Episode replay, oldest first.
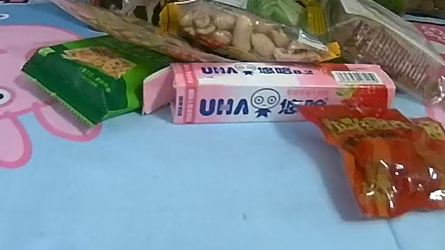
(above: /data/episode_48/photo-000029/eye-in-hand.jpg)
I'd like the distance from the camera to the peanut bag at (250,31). Approx. 22.1 cm
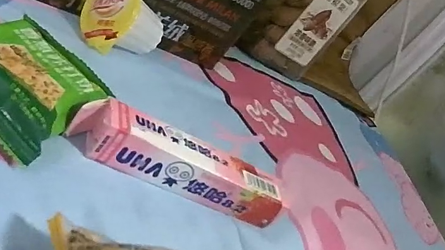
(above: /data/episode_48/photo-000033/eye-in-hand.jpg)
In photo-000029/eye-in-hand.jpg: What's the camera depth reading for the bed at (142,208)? Approx. 17.4 cm
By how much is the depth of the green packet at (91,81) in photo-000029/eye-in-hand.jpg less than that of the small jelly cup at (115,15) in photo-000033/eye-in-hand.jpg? 6.2 cm
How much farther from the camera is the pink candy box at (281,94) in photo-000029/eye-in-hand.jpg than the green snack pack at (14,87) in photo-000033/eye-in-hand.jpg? 3.4 cm
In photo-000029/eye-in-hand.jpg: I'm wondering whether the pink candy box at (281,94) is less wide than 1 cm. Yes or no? No
